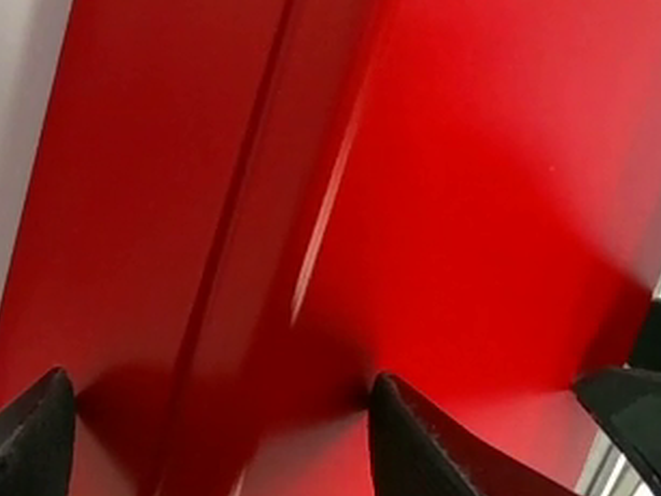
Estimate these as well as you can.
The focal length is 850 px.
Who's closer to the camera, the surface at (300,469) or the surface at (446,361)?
surface at (300,469)
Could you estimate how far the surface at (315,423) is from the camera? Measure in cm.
14.1
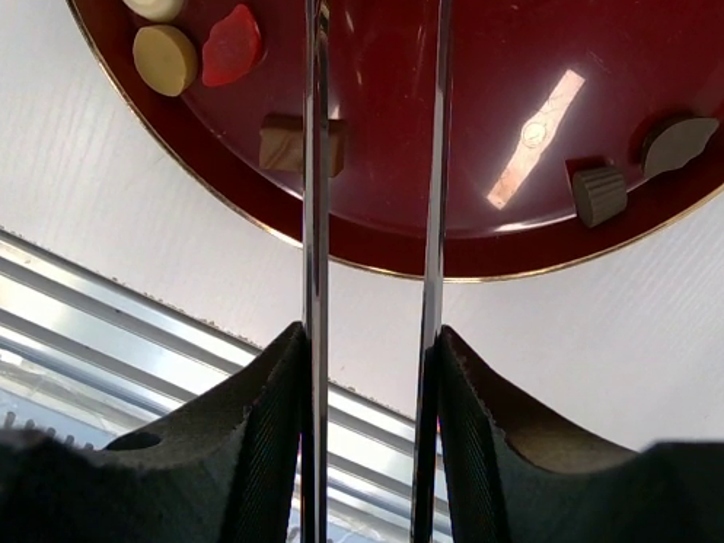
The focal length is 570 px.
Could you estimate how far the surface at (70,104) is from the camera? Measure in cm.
24.9
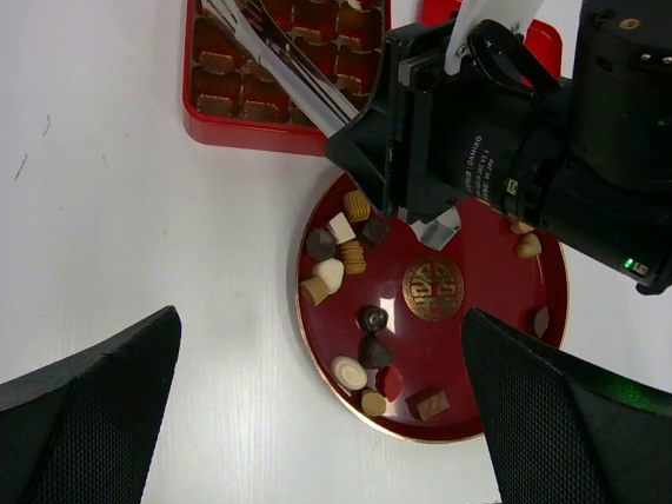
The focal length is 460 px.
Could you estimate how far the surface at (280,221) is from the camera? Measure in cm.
44.3
